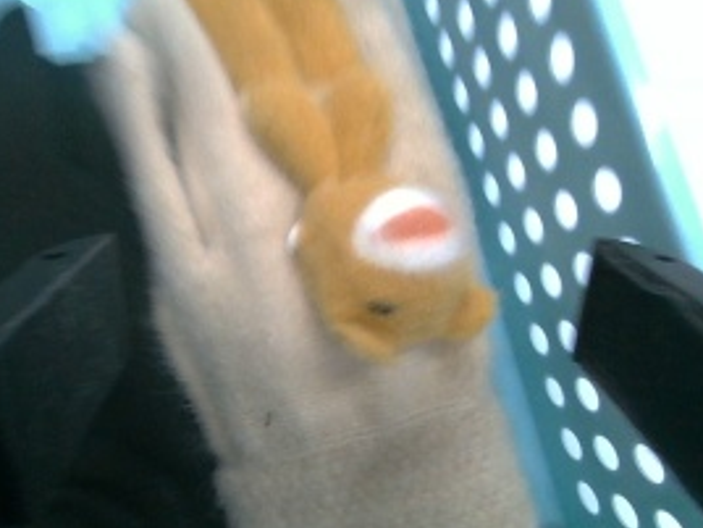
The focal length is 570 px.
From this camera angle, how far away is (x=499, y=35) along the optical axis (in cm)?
14.7

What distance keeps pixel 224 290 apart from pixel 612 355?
0.244 feet

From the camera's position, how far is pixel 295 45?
5.64 inches

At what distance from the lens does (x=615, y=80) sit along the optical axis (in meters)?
0.115

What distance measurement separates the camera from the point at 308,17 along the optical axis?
0.481 ft

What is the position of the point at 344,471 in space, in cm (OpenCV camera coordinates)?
(-0.1, 4.1, 11.1)

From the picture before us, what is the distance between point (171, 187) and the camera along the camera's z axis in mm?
133

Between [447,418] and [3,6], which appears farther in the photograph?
[3,6]

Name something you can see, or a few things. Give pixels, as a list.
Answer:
- orange plush animal (355, 203)

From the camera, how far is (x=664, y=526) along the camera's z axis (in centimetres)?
12.7

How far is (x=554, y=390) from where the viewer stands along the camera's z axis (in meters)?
0.162

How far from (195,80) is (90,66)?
0.039 meters

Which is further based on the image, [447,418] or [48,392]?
[447,418]

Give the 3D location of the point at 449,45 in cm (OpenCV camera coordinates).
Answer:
(2.8, -6.4, 17.1)

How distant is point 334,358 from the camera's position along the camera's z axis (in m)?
0.117

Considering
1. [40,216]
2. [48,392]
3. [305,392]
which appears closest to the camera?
[48,392]

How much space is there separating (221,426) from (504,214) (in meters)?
0.096

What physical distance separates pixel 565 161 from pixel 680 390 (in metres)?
0.068
